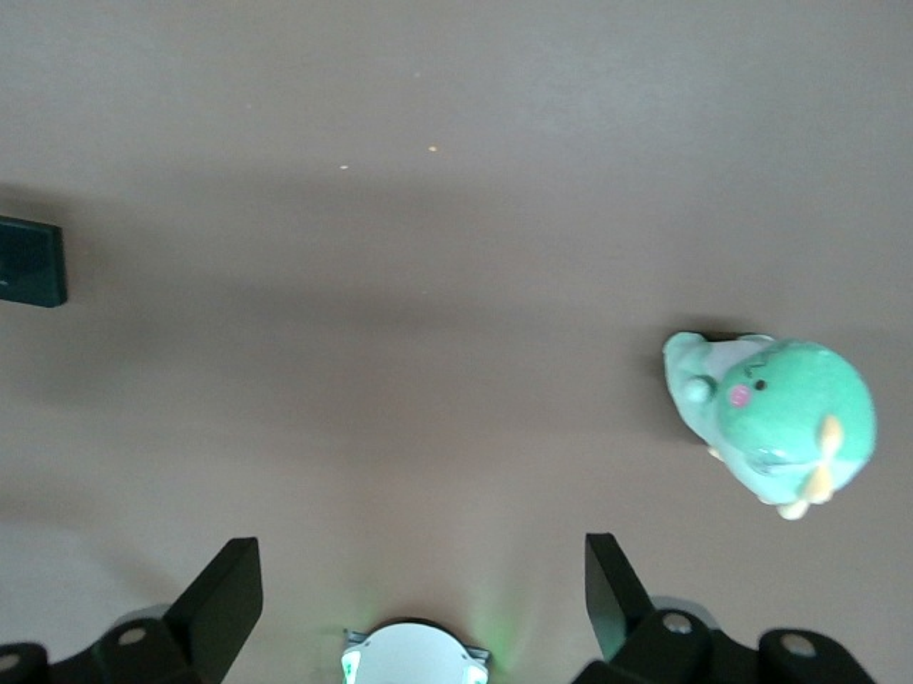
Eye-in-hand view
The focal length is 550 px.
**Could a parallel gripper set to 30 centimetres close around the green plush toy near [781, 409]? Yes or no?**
yes

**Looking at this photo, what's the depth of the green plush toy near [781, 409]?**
38.2 centimetres

